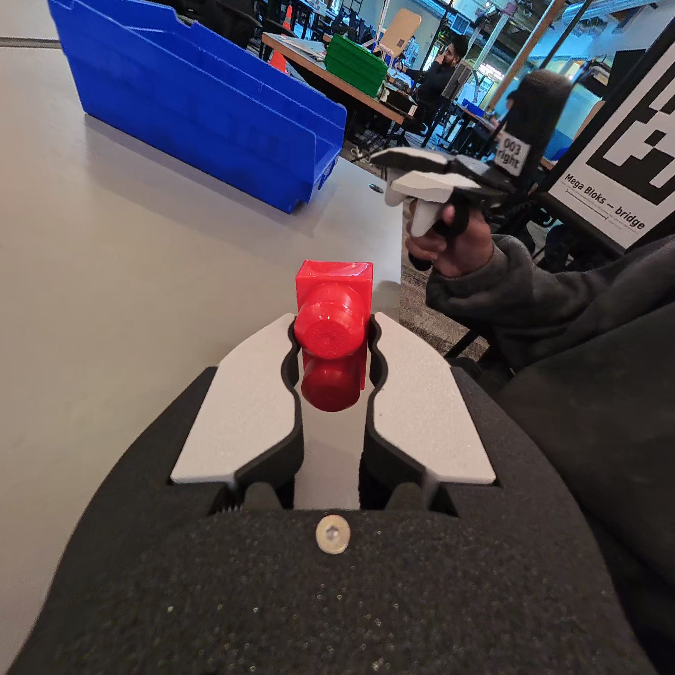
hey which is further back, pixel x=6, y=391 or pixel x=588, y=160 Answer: pixel x=588, y=160
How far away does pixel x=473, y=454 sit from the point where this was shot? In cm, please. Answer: 6.6 centimetres
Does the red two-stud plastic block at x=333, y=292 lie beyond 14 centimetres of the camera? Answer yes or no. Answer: no
